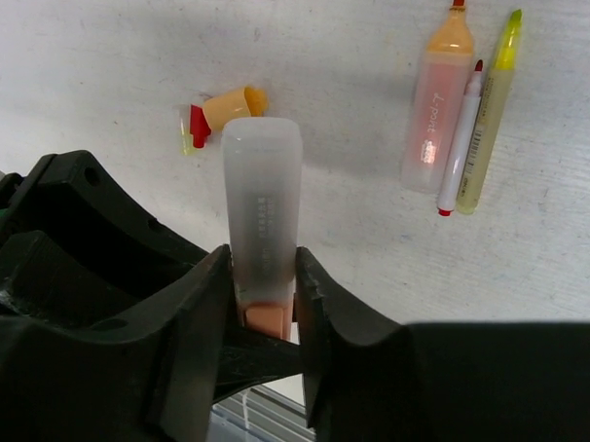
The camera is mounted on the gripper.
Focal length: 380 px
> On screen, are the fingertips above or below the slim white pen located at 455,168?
below
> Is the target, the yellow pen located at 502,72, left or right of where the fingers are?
right
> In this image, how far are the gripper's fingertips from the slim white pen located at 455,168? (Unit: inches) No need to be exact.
5
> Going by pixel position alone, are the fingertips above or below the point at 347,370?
above
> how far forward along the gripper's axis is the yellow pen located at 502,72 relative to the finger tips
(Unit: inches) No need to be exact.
3
